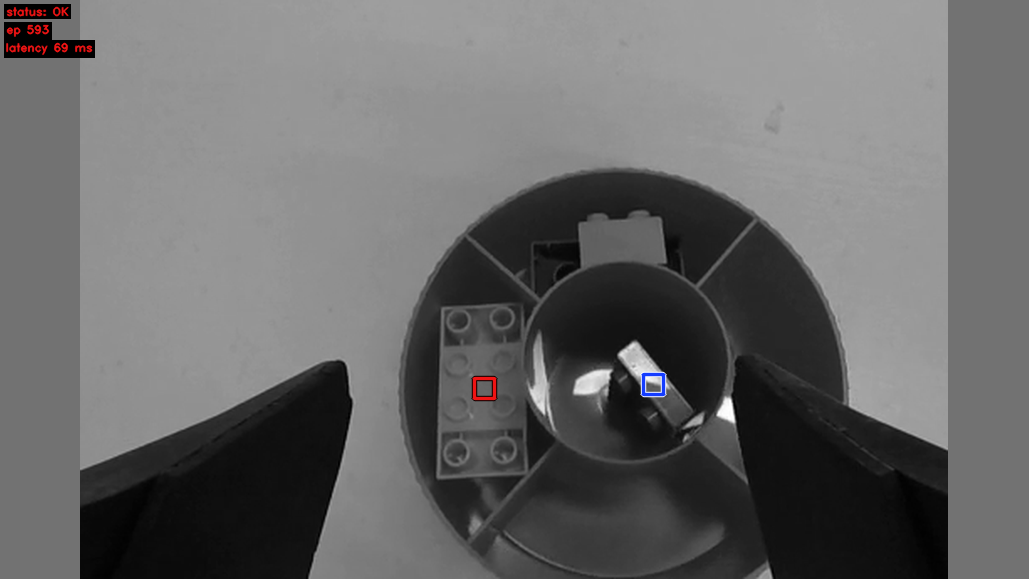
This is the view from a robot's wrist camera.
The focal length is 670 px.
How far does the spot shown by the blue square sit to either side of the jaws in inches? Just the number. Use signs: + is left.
-1.3
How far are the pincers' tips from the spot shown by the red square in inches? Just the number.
3.5
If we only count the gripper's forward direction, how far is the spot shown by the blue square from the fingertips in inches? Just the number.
1.2
